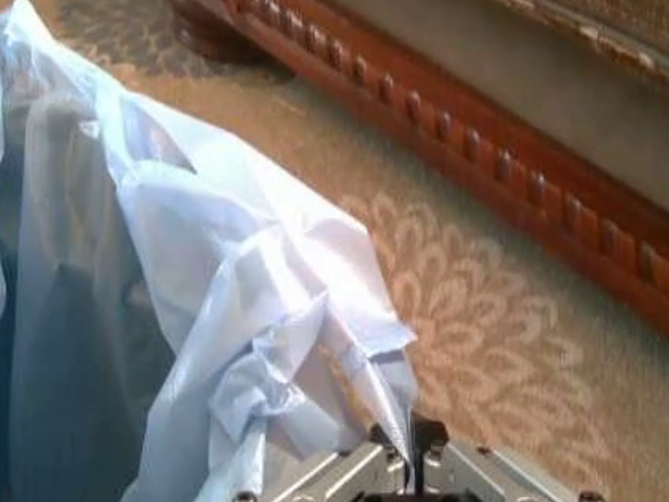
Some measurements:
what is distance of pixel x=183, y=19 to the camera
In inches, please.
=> It's roughly 33.9 inches from the lens.
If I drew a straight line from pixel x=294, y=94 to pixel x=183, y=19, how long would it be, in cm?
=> Roughly 20.6 centimetres in a straight line.
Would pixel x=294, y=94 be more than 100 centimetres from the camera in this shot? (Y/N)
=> N.
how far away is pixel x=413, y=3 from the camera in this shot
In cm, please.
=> That's 57.0 centimetres.
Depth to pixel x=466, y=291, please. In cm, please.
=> Pixel x=466, y=291 sits about 60.8 centimetres away.
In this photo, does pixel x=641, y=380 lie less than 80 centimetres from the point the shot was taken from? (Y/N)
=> Y.
